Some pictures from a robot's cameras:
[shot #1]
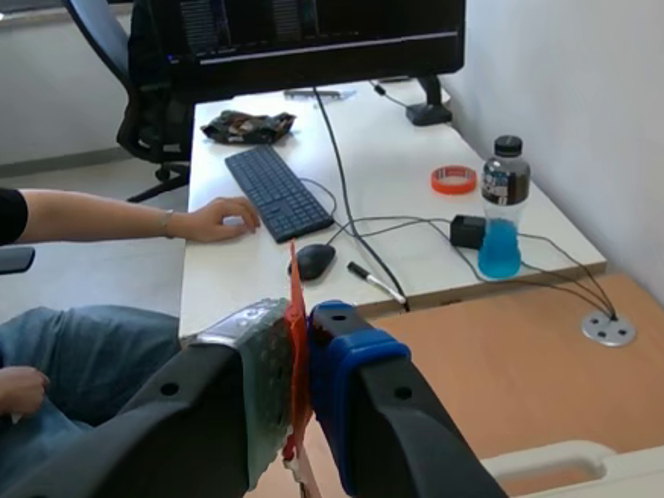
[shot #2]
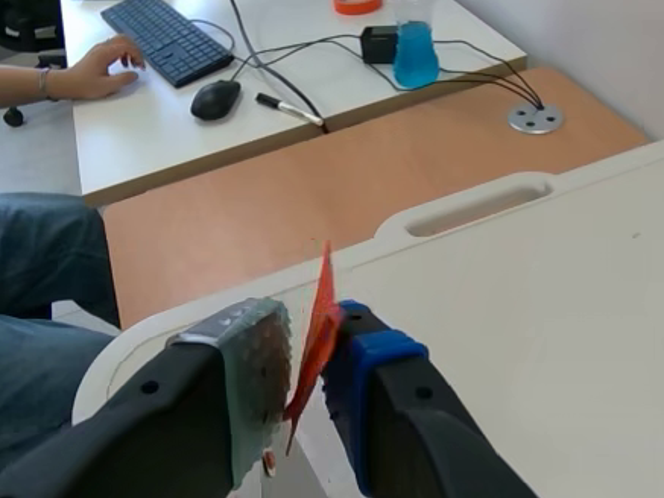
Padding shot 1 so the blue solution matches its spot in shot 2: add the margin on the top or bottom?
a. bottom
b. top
a
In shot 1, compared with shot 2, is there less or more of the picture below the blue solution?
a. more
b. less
b
